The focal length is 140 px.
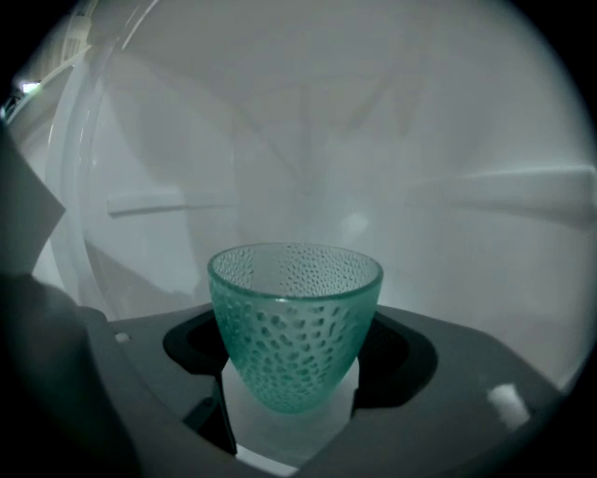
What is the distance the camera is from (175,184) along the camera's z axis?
102 millimetres

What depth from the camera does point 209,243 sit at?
0.142m

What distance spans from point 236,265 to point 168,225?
83 mm

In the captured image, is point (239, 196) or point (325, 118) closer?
point (325, 118)

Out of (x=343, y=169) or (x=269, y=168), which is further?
(x=269, y=168)

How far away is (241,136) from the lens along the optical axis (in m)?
0.151

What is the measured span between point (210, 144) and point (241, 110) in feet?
0.218

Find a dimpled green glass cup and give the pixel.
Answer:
(294,317)

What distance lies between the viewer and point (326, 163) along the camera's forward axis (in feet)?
0.438

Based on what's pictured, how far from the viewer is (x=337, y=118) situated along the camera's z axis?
117 millimetres

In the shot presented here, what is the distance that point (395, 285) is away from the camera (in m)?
0.140

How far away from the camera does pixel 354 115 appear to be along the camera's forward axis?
11.1 centimetres

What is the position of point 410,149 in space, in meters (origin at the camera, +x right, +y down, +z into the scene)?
(0.110, -0.082, 0.102)

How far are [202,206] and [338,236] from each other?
0.148 meters

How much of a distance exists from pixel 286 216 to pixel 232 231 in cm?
7.4

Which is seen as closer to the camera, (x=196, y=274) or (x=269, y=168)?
(x=196, y=274)

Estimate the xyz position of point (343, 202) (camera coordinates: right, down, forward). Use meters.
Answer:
(0.047, -0.033, 0.137)

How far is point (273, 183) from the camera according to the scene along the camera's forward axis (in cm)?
15.5
